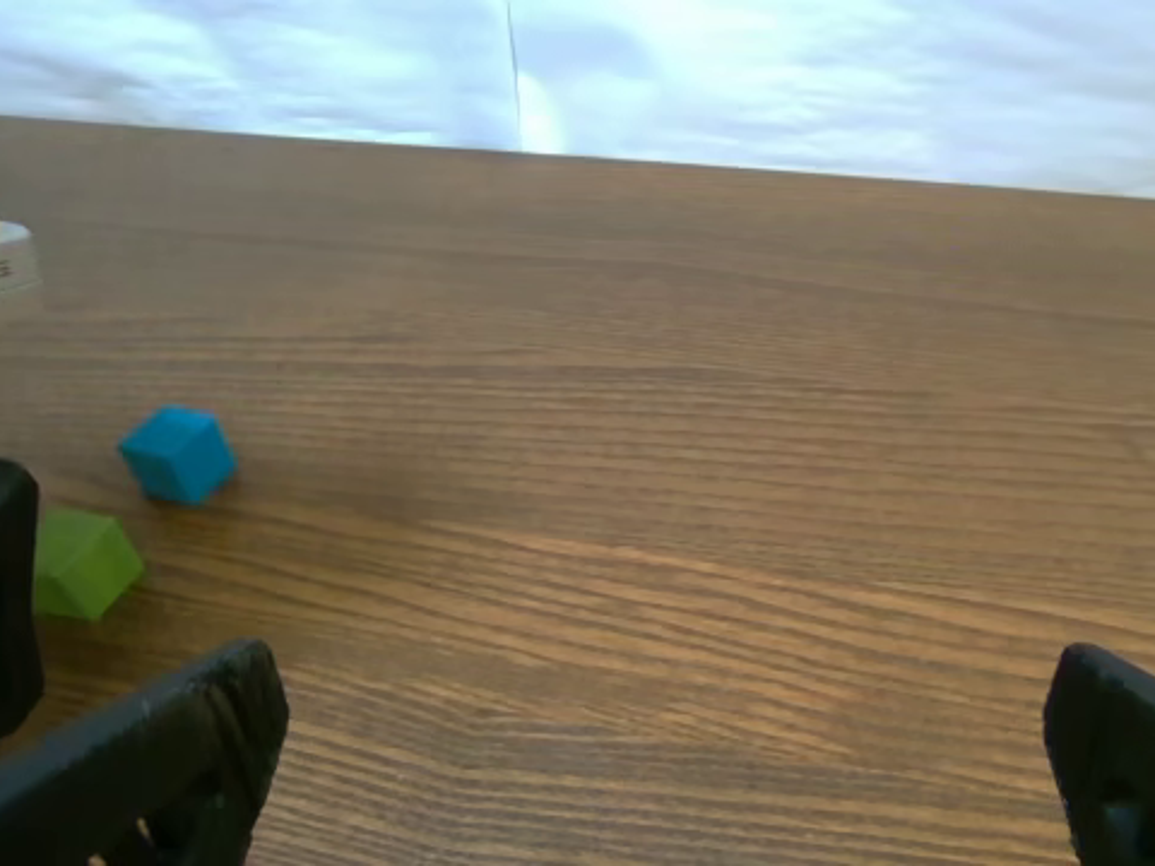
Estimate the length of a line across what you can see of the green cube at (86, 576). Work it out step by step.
Real size ~ 3.6 cm
Opposite edges: (82, 619), (94, 514)
Size in the image = sqrt((94 - 82)**2 + (619 - 514)**2) = 106 px
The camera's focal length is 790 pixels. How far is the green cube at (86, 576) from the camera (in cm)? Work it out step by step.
Depth = focal length * real size / size in the image = 790 * 3.6 / 106 = 26.8 cm
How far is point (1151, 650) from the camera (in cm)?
26.4
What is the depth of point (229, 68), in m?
0.60
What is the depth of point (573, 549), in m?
0.30
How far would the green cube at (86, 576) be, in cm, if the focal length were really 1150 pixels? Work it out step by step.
Depth = focal length * real size / size in the image = 1150 * 3.6 / 106 = 39.1 cm
